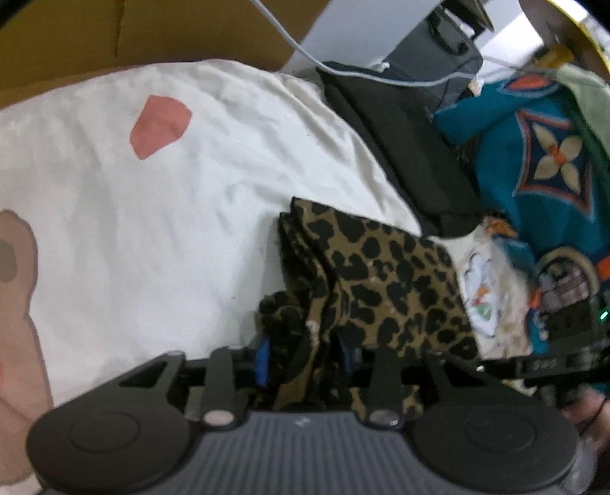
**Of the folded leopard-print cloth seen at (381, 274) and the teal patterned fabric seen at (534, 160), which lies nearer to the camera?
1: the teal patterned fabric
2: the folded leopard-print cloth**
2

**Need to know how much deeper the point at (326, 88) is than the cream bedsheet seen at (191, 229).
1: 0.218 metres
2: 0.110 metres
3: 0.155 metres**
3

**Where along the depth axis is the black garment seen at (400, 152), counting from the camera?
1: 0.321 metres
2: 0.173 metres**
1

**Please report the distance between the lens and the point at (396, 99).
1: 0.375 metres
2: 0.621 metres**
1

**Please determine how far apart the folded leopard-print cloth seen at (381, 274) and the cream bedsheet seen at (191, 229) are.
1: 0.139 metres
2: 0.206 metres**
1

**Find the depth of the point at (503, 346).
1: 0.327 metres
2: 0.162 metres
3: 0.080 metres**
1

